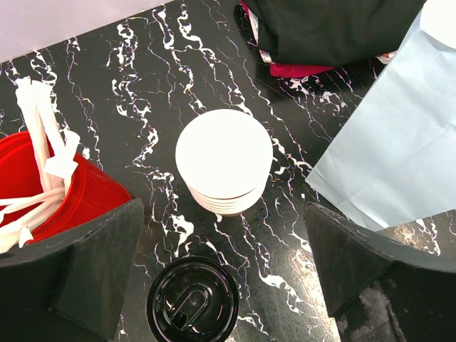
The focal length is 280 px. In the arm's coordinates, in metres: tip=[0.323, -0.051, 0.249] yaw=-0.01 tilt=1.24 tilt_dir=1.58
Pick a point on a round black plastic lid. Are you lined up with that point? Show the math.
Round black plastic lid: at (194, 297)
Spot straight below the gripper: (235, 253)
Gap right in the picture ≈ -0.040 m
Gap up in the picture ≈ -0.051 m
Picture right, in the arm's axes = (cos(yaw), sin(yaw)) = (cos(-0.01), sin(-0.01)) = (1.000, -0.010)
Picture up, in the arm's axes = (-sin(yaw), cos(yaw)) = (0.010, 1.000)
Move = gap right × picture right + gap up × picture up = -0.040 × (1.000, -0.010) + (-0.051) × (0.010, 1.000) = (-0.041, -0.051) m
New position = tip + move = (0.323, -0.051) + (-0.041, -0.051) = (0.282, -0.102) m
Distance to move = √((-0.041)² + (-0.051)²) = 0.065 m
Lined up (within 0.02 m)? 0.065 ≥ 0.02, so no
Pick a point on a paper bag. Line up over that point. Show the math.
Paper bag: at (385, 171)
Spot straight below the gripper: (235, 253)
Gap right in the picture ≈ 0.146 m
Gap up in the picture ≈ 0.063 m
Picture right, in the arm's axes = (cos(yaw), sin(yaw)) = (cos(-0.01), sin(-0.01)) = (1.000, -0.010)
Picture up, in the arm's axes = (-sin(yaw), cos(yaw)) = (0.010, 1.000)
Move = gap right × picture right + gap up × picture up = 0.146 × (1.000, -0.010) + 0.063 × (0.010, 1.000) = (0.147, 0.062) m
New position = tip + move = (0.323, -0.051) + (0.147, 0.062) = (0.470, 0.011) m
Distance to move = √(0.147² + 0.062²) = 0.160 m
Lined up before the move (within 0.02 m)? 0.160 ≥ 0.02, so no
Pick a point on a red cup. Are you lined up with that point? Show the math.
Red cup: at (94, 194)
Spot straight below the gripper: (235, 253)
Gap right in the picture ≈ -0.143 m
Gap up in the picture ≈ 0.048 m
Picture right, in the arm's axes = (cos(yaw), sin(yaw)) = (cos(-0.01), sin(-0.01)) = (1.000, -0.010)
Picture up, in the arm's axes = (-sin(yaw), cos(yaw)) = (0.010, 1.000)
Move = gap right × picture right + gap up × picture up = -0.143 × (1.000, -0.010) + 0.048 × (0.010, 1.000) = (-0.143, 0.049) m
New position = tip + move = (0.323, -0.051) + (-0.143, 0.049) = (0.180, -0.002) m
Distance to move = √((-0.143)² + 0.049²) = 0.151 m
Lined up (within 0.02 m)? 0.151 ≥ 0.02, so no
